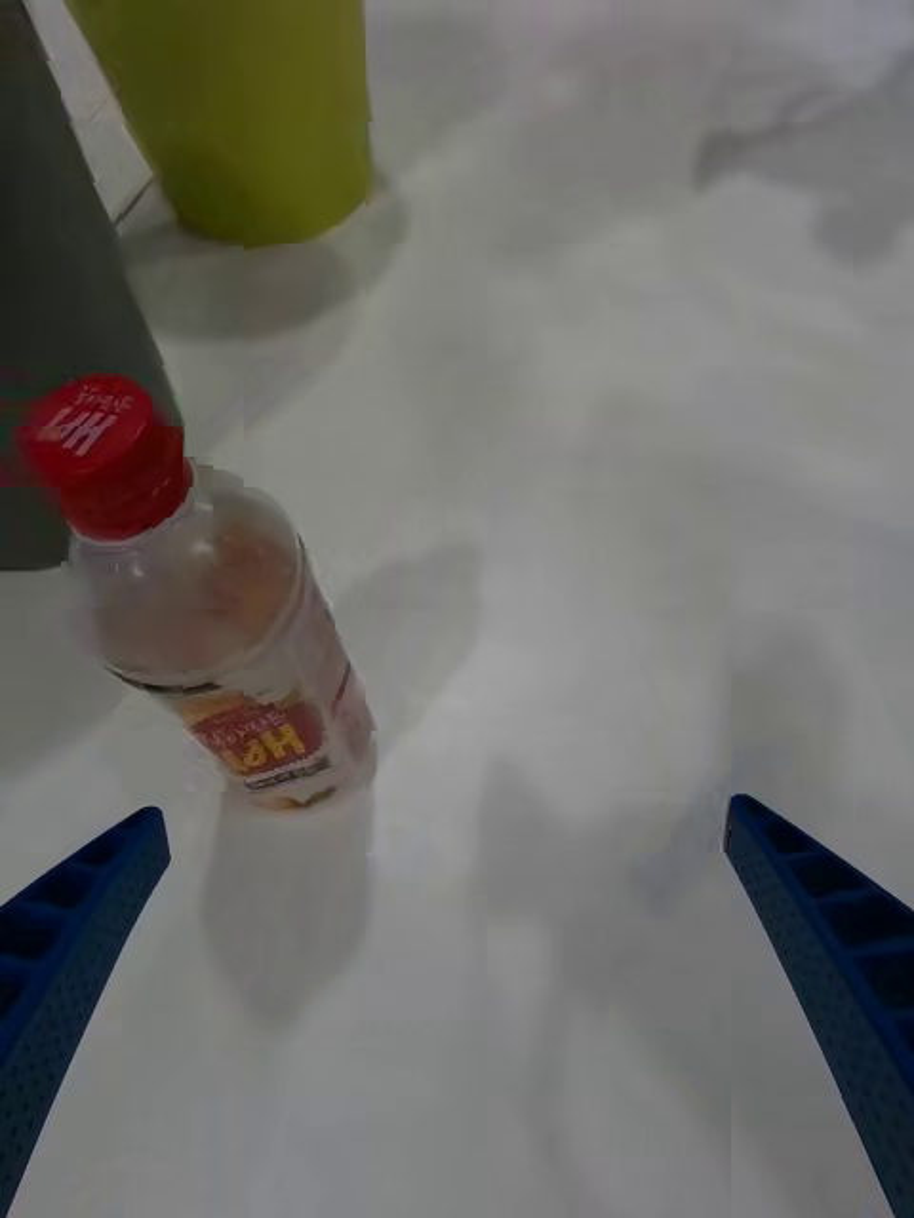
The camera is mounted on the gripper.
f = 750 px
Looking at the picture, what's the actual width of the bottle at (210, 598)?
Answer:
~63 millimeters
